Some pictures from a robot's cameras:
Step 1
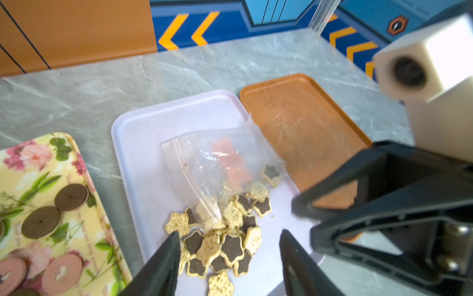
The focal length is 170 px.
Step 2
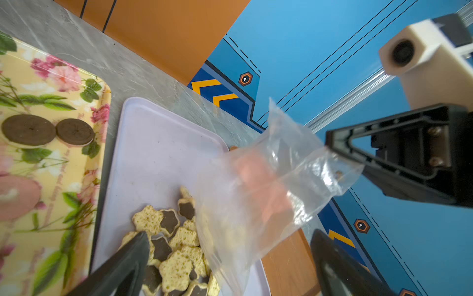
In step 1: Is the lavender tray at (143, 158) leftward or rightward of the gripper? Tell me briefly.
Going by the photo, left.

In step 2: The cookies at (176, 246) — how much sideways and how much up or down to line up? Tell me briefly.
Slide 5.9 centimetres left and 8.6 centimetres down.

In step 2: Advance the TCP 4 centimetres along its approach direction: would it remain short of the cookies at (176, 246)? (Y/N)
Y

